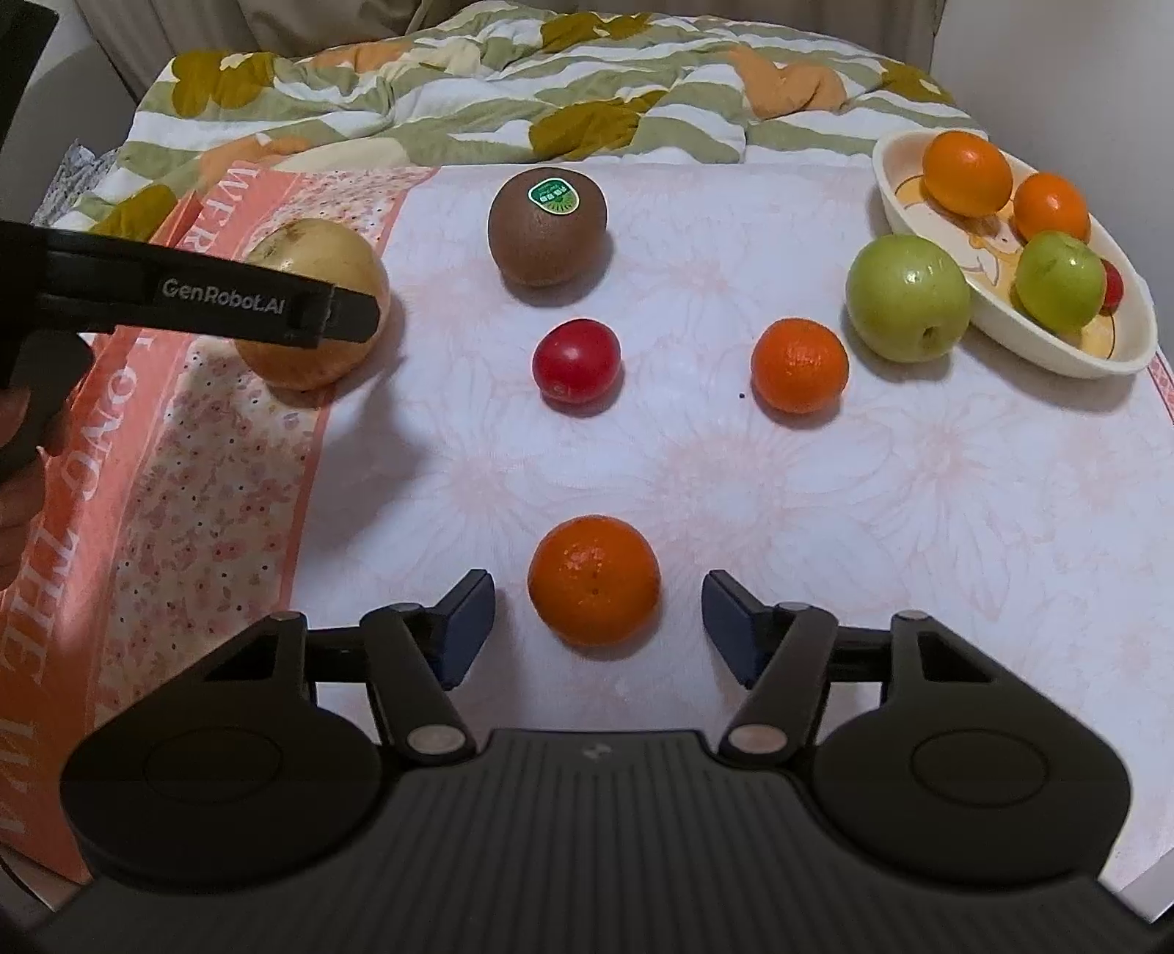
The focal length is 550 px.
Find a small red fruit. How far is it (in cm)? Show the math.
Position in the image: (577, 359)
Edge pixels: (533, 361), (620, 361)
Apparent size = 620 - 533 = 87 px
True size ≈ 3.1 cm
Depth = focal length · true size / apparent size = 550 · 3.1 / 87 = 19.6 cm
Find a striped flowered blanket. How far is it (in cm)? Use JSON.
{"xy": [507, 81], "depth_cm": 73.9}
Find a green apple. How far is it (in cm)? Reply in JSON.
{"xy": [907, 289], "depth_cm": 17.7}
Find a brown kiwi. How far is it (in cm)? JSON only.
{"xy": [536, 246], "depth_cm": 21.0}
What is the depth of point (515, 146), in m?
0.606
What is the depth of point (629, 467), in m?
0.191
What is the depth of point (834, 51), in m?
0.798
